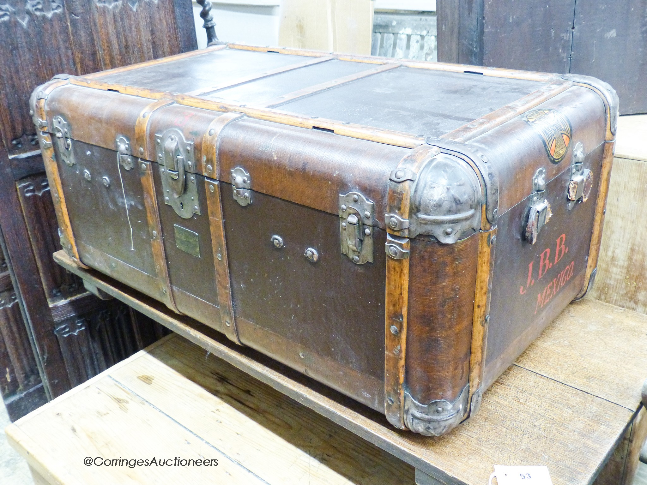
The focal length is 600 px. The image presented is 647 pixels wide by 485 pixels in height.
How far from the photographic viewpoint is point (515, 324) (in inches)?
41.8

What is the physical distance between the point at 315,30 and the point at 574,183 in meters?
1.89

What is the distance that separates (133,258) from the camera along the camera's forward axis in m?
1.35

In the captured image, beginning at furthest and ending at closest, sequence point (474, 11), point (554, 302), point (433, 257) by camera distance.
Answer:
point (474, 11)
point (554, 302)
point (433, 257)

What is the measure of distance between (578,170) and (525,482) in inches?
21.7

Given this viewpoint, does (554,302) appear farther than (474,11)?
No

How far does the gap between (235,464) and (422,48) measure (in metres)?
1.97

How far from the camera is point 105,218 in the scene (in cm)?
137

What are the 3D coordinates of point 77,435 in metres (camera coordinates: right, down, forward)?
(-0.55, 0.43, 1.35)

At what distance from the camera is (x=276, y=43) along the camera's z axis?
3012 millimetres

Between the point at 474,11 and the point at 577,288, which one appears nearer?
the point at 577,288

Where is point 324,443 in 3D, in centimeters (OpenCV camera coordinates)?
(0, 44, 131)

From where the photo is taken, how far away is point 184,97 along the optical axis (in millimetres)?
1195

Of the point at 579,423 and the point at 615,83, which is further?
the point at 615,83

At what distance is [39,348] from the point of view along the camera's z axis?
1.73 metres

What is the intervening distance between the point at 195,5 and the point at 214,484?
298 centimetres

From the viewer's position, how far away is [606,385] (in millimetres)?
1097

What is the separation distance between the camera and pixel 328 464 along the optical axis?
125 cm

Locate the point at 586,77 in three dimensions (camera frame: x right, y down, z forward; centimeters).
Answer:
(52, -33, 119)

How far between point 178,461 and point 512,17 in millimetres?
1410

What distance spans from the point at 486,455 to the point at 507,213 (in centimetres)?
38

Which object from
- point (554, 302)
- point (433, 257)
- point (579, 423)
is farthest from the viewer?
point (554, 302)

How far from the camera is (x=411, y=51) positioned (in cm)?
264
